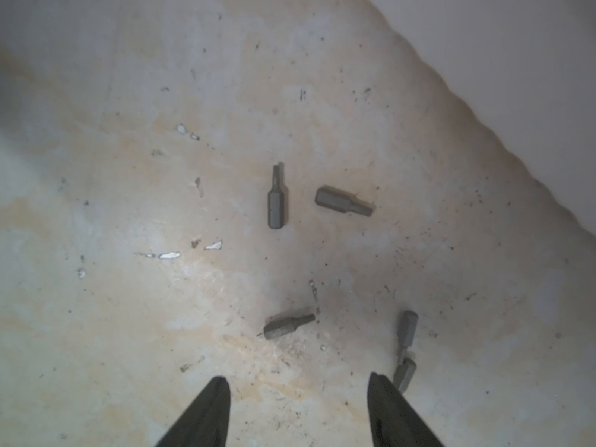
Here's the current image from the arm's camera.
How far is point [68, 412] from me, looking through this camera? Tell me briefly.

It's 13.2 cm away.

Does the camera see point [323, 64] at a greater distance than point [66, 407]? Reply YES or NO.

NO

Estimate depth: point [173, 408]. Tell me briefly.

Somewhere near 13.0 cm.

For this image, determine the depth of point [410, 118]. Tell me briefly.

About 10.6 cm from the camera.

